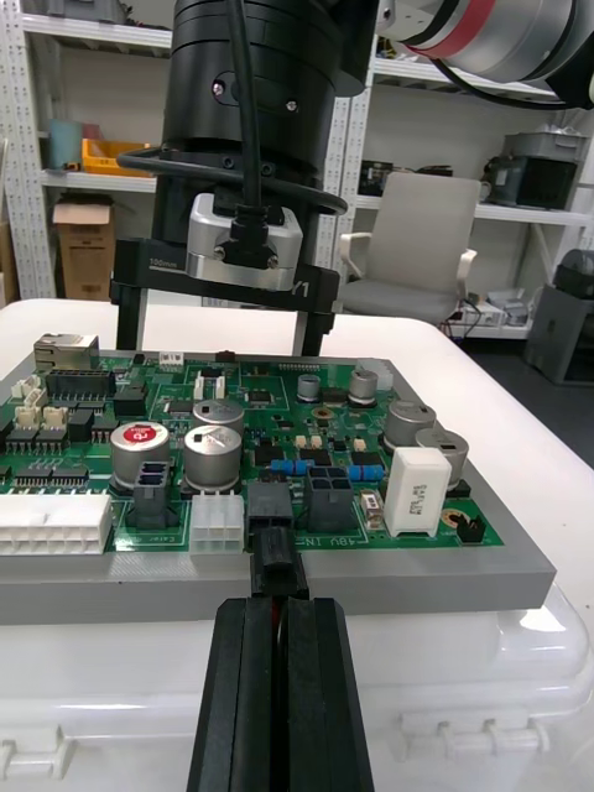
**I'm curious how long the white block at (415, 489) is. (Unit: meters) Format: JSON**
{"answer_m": 0.025}

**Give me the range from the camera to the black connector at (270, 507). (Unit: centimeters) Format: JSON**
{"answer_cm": 12.9}

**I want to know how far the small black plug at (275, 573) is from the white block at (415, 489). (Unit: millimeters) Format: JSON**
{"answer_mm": 47}

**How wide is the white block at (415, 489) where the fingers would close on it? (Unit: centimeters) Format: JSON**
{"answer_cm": 1.6}

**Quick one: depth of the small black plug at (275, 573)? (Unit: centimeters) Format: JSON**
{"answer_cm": 11.0}

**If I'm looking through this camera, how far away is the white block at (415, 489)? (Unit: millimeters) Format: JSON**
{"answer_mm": 134}

